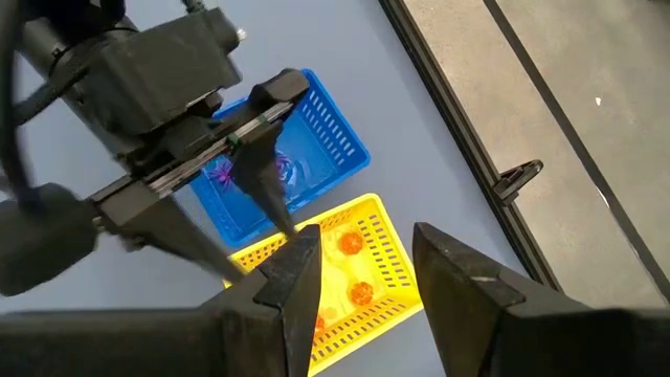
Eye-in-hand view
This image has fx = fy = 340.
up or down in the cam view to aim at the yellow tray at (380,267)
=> down
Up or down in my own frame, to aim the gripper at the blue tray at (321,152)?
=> down
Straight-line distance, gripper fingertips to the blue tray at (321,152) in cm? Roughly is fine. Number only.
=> 27
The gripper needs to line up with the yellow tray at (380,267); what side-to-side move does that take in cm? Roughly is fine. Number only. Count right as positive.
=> 4
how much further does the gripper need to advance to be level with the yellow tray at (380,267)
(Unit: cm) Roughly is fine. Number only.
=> 20
